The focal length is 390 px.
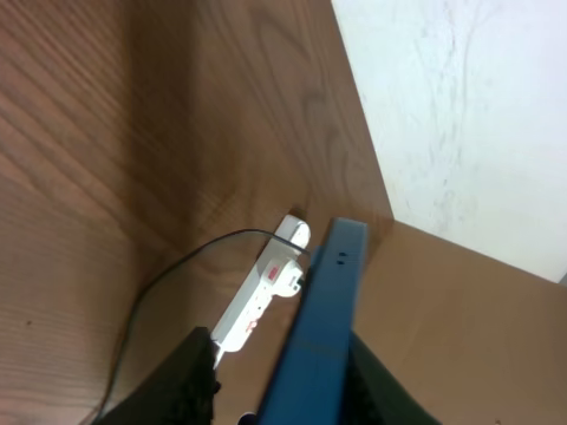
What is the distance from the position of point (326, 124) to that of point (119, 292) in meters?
0.35

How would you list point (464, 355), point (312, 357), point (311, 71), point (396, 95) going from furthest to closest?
point (464, 355), point (396, 95), point (311, 71), point (312, 357)

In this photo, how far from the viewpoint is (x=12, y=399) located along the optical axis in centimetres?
32.0

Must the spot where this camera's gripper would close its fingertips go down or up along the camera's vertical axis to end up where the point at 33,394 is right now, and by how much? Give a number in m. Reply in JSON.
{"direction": "down", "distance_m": 0.130}

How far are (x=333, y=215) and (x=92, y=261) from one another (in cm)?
44.2

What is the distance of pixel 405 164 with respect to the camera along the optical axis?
0.70 metres

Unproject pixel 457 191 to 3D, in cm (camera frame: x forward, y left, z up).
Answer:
(67.8, -30.5, 3.6)

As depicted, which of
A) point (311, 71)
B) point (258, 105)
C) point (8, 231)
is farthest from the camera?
point (311, 71)

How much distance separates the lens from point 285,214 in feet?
1.83

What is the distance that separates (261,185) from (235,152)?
74 millimetres

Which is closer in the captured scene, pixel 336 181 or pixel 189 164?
pixel 189 164

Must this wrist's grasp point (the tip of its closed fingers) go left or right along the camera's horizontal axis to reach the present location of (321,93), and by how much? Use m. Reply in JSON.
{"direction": "right", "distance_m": 0.054}

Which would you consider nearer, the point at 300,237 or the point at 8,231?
the point at 8,231

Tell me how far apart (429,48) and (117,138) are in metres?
0.35

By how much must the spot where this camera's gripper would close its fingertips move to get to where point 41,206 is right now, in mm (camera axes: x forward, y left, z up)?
(183, 176, 39)

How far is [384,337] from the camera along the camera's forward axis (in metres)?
0.85

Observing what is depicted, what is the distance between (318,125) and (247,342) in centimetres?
35.8

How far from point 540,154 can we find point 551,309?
42.2 centimetres

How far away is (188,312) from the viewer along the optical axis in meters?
0.47

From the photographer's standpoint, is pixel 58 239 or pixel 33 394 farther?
pixel 33 394

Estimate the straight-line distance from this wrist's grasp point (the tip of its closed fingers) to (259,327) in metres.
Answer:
0.56

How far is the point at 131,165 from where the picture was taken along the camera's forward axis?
1.069 feet

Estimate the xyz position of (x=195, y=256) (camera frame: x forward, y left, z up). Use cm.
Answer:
(43.7, 10.1, -5.1)

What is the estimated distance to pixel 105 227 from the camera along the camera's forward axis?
1.078 feet

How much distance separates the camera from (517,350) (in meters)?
0.74

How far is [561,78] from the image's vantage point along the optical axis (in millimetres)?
378

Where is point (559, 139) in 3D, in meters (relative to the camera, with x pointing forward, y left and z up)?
(0.445, -0.318, 0.084)
